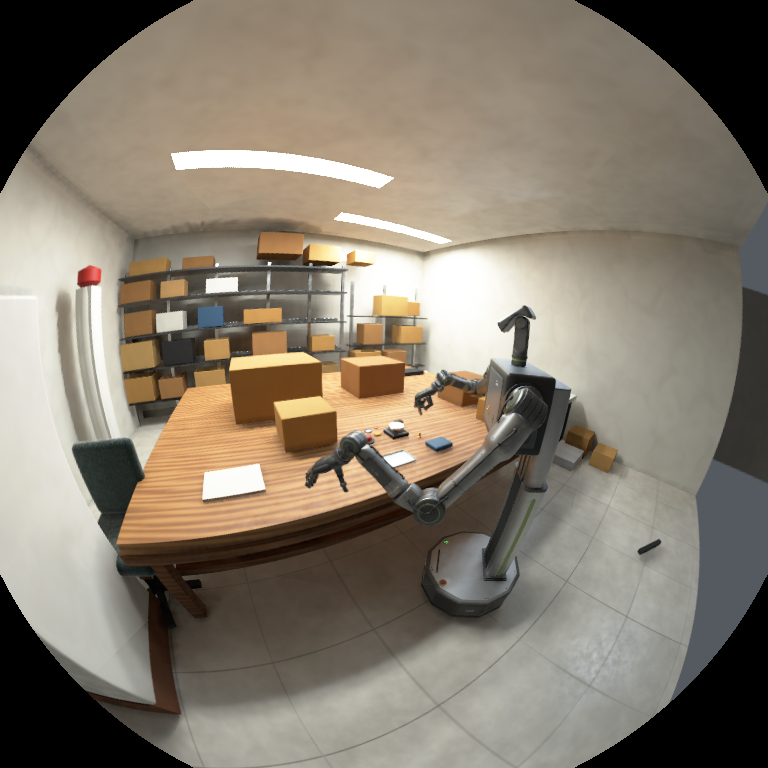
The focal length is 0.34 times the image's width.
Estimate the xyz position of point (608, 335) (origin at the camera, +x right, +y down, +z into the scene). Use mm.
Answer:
(3003, -649, 2491)

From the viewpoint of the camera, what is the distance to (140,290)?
2372 millimetres

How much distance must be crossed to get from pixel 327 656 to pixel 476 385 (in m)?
1.836

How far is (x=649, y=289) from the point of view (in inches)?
72.33

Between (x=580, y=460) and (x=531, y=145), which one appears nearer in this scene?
(x=531, y=145)

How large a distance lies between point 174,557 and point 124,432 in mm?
3428

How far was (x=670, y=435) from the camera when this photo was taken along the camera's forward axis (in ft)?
5.727

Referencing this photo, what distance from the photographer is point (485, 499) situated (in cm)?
213.8

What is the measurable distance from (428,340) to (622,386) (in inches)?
161.77

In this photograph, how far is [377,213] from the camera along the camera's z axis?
3.241 m

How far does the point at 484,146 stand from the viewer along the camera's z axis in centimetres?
138.3

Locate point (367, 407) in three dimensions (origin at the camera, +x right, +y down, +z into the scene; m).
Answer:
(-0.143, 0.204, 2.228)

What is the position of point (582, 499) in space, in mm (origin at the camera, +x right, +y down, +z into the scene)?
(2042, 1188, 1916)

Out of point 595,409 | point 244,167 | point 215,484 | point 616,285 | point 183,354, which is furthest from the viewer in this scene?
point 183,354

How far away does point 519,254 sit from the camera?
11.388 ft

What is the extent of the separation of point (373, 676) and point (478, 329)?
16.031 ft

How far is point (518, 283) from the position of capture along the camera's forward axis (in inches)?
142.29

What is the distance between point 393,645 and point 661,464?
3708mm

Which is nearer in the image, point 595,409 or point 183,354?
point 595,409

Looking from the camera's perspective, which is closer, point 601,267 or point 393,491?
point 393,491

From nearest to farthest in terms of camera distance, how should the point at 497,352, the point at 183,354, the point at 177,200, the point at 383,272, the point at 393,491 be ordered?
the point at 393,491 → the point at 177,200 → the point at 183,354 → the point at 497,352 → the point at 383,272

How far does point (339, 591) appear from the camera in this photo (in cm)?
122.7

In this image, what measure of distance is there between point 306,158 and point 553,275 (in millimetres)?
3573
